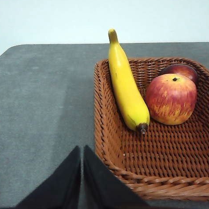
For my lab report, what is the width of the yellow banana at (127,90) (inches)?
The yellow banana at (127,90): about 1.5 in.

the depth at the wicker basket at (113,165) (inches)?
The wicker basket at (113,165) sits about 7.3 in away.

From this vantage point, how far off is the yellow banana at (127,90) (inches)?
Approximately 12.3 in.

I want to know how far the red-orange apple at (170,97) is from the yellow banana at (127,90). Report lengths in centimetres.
Just about 6.4 cm.

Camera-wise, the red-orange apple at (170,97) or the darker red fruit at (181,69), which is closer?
Going with the red-orange apple.

